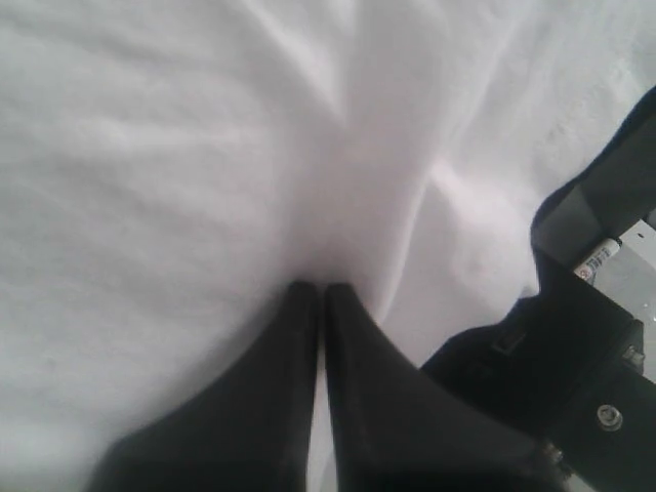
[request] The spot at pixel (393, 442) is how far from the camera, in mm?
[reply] The camera is 68 mm from the spot at pixel (393, 442).
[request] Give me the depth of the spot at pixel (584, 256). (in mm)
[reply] I'd estimate 376 mm.
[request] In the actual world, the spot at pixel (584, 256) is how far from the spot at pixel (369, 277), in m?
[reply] About 0.300 m, straight-line.
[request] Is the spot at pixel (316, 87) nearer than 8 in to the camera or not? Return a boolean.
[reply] True
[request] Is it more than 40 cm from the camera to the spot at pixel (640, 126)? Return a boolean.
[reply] False
